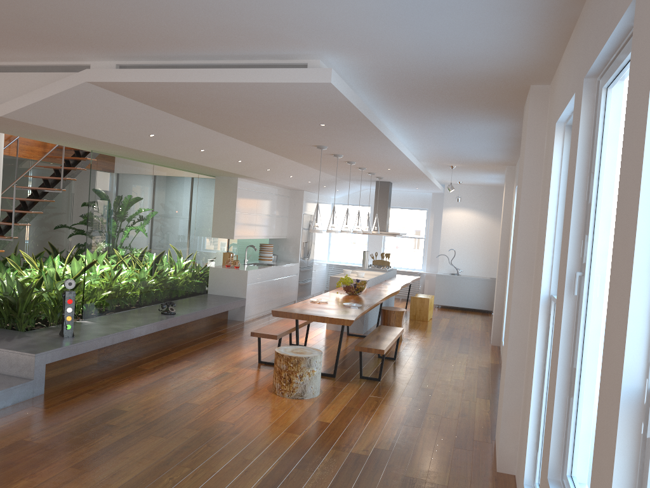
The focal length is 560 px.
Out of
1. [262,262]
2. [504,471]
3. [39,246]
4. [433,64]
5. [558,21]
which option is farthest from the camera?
[262,262]

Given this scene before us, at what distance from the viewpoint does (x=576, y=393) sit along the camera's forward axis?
227 cm

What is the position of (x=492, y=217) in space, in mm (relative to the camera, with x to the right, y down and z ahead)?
(3645, -572, 12221)

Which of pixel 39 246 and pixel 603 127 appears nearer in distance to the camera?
pixel 603 127

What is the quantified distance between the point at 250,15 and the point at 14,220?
5.98m

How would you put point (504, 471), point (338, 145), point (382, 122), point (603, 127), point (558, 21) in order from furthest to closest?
1. point (338, 145)
2. point (382, 122)
3. point (504, 471)
4. point (558, 21)
5. point (603, 127)

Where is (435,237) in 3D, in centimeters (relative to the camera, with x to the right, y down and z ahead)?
(256, -14, 1302)

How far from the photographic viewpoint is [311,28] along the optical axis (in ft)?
10.0

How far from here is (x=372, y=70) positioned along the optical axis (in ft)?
12.4

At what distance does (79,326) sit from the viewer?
594 cm

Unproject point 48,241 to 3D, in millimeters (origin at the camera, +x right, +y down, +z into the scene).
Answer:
(-4132, -33, 8415)

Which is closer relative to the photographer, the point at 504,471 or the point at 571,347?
the point at 571,347

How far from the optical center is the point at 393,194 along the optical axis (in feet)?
43.8

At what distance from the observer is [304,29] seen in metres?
3.09

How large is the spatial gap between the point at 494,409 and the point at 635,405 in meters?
4.35

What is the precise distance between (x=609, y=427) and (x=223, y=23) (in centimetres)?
269

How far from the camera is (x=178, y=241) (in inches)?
319

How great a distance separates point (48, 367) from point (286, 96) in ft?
11.4

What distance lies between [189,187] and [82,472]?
5.32 metres

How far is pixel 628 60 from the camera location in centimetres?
188

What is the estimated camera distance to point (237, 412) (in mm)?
4788

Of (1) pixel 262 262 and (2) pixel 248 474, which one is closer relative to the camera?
(2) pixel 248 474

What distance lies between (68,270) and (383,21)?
5394mm
